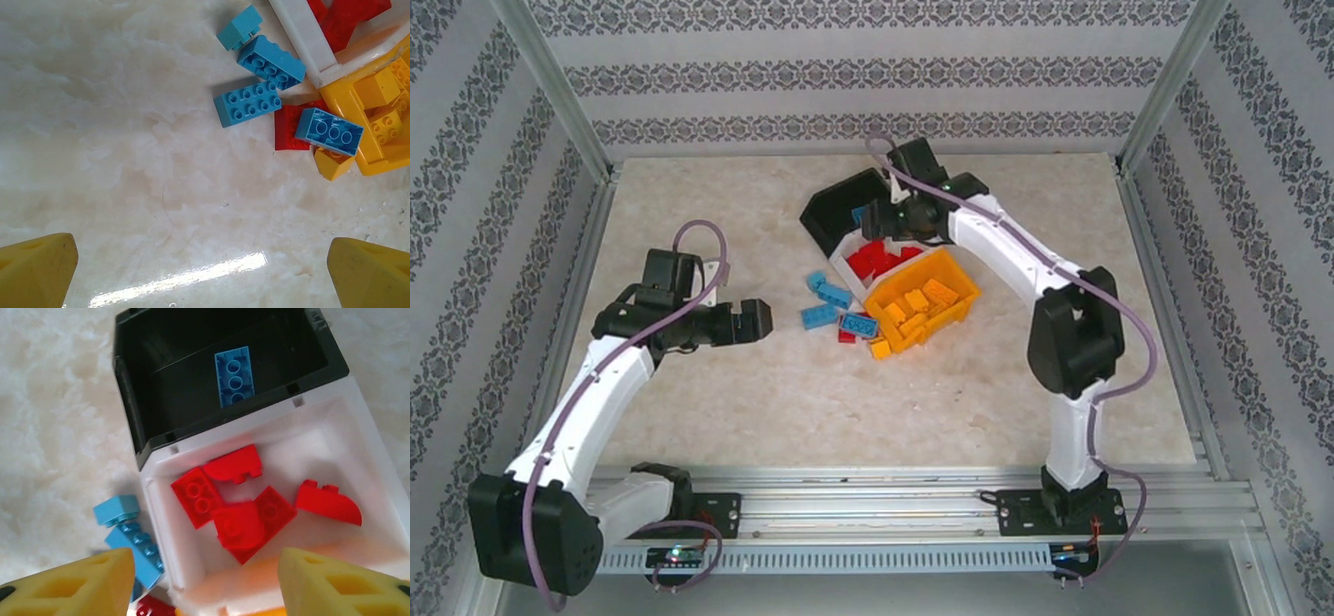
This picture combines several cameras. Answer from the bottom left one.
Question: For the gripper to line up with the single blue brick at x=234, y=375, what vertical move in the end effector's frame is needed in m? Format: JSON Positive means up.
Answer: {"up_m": 0.045}

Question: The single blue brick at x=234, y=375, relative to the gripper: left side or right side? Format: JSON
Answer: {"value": "right"}

